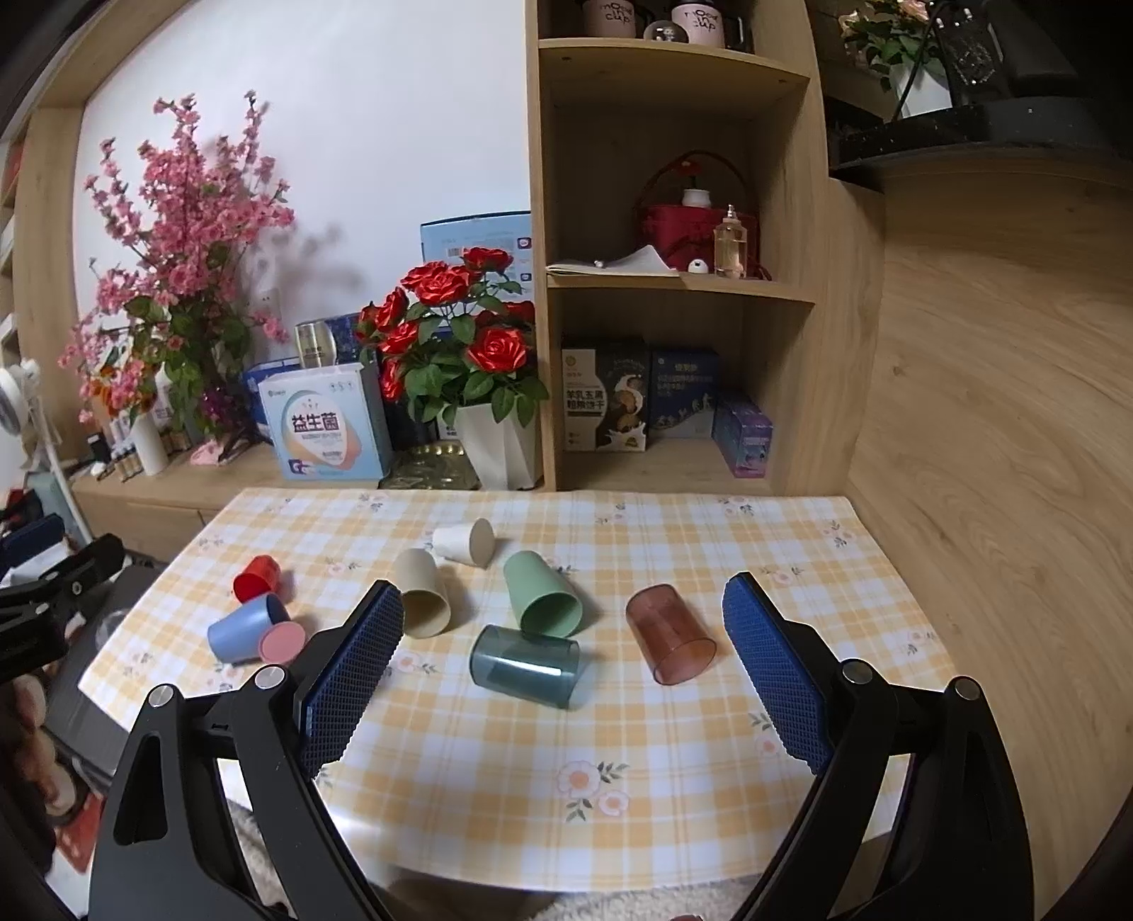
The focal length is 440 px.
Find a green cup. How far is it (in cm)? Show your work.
Position in the image: (529, 589)
Edge pixels: (514, 612), (566, 579)
Size in the image = sqrt((566 - 514)^2 + (612 - 579)^2) = 62 px
True size: about 6.6 cm
Depth = focal length * true size / size in the image = 440 * 6.6 / 62 = 46.8 cm
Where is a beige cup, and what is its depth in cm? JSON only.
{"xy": [418, 580], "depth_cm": 45.8}
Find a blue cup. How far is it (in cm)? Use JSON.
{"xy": [234, 637], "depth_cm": 37.8}
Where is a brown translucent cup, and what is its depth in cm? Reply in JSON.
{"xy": [678, 650], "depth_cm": 37.5}
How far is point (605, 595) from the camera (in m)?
0.527
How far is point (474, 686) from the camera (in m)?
0.408
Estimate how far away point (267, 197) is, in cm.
73.7
